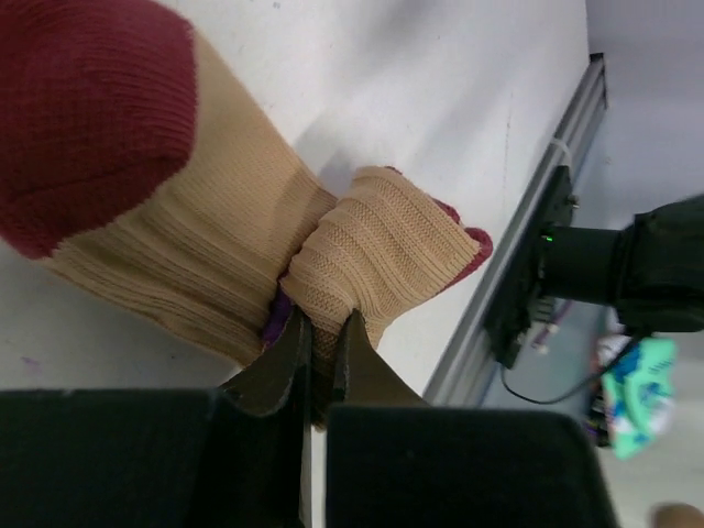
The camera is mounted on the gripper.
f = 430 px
sideways offset of the tan sock at pixel 387,250 from fingertips (cm; count left as positive):
-1.8
the brown sock at pixel 152,187 L/R of the fingertips:
left
jaw tips to the tan sock at pixel 387,250 forward along the tool axis (cm):
0.9
